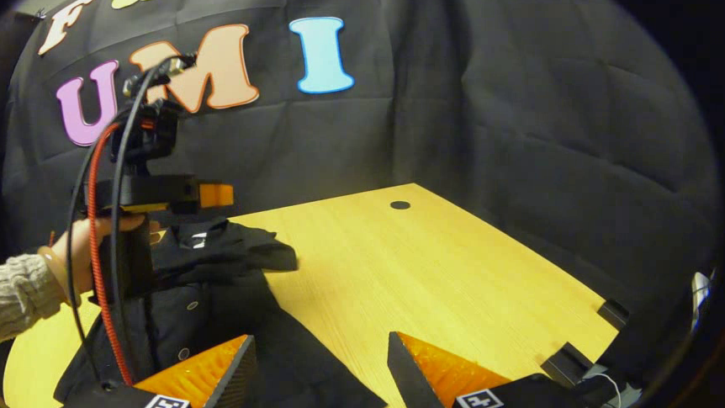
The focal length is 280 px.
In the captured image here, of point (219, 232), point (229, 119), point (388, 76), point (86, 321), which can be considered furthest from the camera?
point (388, 76)

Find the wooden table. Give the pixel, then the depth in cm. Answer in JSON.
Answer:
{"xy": [454, 280], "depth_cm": 41.3}

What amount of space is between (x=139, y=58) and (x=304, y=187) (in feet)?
2.349

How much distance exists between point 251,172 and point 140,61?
557 millimetres

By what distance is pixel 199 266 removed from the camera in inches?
14.57

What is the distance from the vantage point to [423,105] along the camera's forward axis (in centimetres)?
84.3

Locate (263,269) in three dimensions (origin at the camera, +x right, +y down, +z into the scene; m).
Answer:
(-0.166, 0.125, 0.438)

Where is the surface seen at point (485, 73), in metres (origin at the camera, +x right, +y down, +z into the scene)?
(0.458, -0.534, 0.820)

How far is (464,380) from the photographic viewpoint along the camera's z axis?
0.082 m

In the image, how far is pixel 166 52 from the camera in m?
0.539

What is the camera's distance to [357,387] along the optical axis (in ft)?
0.740

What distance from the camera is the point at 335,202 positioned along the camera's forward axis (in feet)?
2.505

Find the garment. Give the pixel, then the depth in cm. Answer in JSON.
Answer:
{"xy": [235, 314], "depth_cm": 31.8}

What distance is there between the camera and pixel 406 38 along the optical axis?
2.444 feet

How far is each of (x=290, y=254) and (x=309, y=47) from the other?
0.658m

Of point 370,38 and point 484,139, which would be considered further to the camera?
point 484,139

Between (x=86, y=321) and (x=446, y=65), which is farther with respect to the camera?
(x=446, y=65)

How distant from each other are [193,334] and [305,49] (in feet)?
2.675

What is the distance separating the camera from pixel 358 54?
28.47 inches
